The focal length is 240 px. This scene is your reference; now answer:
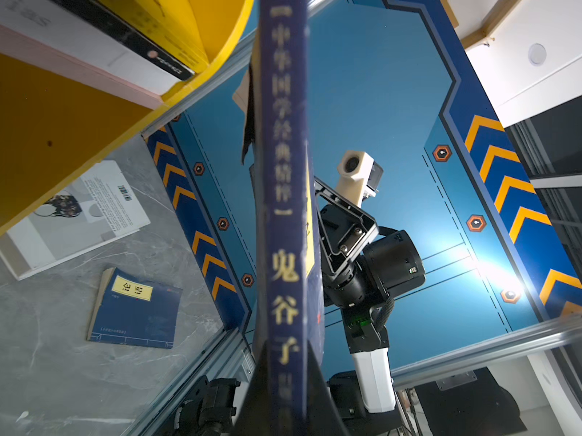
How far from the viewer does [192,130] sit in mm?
825

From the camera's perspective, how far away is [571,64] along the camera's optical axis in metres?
1.491

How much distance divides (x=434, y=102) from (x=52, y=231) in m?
0.888

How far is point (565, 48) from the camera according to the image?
4.851 feet

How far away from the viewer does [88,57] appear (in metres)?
0.144

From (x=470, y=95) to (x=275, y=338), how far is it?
819 millimetres

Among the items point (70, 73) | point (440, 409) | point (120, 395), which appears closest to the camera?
point (70, 73)

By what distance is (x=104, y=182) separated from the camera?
1.797ft

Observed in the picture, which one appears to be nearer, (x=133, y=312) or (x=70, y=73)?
(x=70, y=73)

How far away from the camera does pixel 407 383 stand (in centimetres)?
70.1

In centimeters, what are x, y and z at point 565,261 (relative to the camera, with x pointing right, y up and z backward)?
(68.5, -10.1, -62.3)

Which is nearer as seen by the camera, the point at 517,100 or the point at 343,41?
the point at 343,41

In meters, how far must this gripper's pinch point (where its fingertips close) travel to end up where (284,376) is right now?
0.046

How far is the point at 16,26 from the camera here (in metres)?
0.111

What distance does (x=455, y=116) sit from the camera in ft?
2.128

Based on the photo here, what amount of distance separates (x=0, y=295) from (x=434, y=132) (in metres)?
0.935

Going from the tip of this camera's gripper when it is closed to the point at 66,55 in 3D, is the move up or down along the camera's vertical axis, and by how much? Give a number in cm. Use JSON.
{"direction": "up", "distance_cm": 13.6}

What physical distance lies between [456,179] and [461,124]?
0.438 ft

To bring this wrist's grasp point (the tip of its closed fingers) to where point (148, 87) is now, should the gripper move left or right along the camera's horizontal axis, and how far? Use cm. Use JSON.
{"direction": "left", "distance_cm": 11.1}

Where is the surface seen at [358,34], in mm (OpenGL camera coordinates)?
(191, 485, -683)

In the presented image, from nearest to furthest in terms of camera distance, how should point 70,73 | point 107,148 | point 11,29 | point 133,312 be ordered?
1. point 11,29
2. point 70,73
3. point 107,148
4. point 133,312

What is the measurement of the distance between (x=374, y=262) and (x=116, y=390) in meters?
0.509

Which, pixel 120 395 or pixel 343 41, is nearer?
pixel 120 395

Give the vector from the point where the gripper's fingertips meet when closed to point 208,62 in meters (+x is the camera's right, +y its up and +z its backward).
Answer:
(-0.065, 0.168, -0.101)

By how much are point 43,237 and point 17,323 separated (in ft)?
0.413

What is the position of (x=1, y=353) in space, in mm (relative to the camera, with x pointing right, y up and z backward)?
(-407, -178, -339)

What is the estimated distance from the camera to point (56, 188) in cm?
25.6
